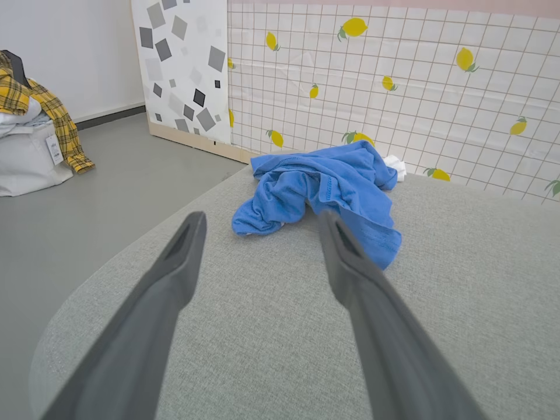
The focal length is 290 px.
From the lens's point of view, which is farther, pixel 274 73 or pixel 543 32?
pixel 274 73

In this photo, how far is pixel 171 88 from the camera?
1.277 meters

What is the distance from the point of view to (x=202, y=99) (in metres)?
1.222

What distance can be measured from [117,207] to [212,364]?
3.223 feet

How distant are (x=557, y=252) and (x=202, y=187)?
1035 millimetres

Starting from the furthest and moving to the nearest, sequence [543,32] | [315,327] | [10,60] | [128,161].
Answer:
[128,161] > [10,60] > [543,32] > [315,327]

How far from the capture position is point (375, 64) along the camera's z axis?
86.7 centimetres

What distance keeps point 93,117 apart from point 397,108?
5.548 feet

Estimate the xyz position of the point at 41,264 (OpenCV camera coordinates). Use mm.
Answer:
(-710, 165, 774)

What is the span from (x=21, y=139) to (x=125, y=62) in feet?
3.212

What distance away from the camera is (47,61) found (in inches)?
50.81

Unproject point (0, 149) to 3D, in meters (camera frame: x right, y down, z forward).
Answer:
(-1.034, -0.223, 0.920)

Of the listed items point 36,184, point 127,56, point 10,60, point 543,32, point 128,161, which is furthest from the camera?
point 127,56

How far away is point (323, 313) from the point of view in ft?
0.824

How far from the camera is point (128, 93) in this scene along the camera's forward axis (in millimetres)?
1756

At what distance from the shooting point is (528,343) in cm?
23.6

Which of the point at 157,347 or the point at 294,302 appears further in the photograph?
the point at 294,302

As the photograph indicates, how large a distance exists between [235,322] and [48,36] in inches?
70.92

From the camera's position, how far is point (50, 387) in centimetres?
20.2

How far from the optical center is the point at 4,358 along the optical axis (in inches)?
21.52

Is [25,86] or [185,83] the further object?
[185,83]

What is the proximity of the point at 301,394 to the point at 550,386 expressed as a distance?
0.177m

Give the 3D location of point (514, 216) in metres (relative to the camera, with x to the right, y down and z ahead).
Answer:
(0.306, 0.008, 0.393)
